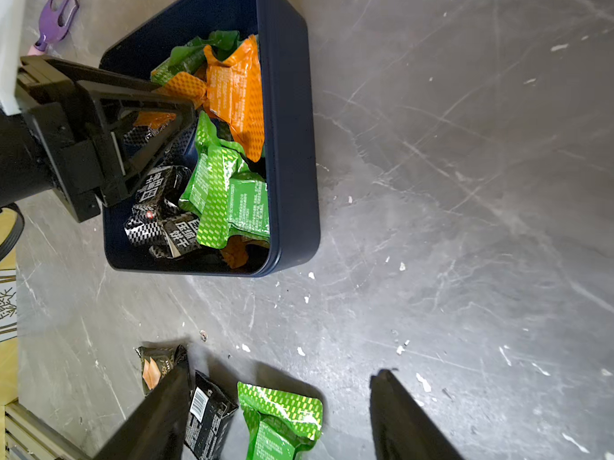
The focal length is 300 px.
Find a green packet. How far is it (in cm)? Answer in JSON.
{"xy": [284, 416], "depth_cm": 22.5}
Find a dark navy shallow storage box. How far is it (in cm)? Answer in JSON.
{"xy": [236, 1], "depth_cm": 21.6}
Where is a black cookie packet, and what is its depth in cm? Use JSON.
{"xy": [212, 408], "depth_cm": 25.6}
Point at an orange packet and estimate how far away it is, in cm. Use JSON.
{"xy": [236, 105], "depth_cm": 20.7}
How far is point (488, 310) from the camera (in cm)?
16.8
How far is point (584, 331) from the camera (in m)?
0.147
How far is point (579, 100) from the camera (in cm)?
14.9
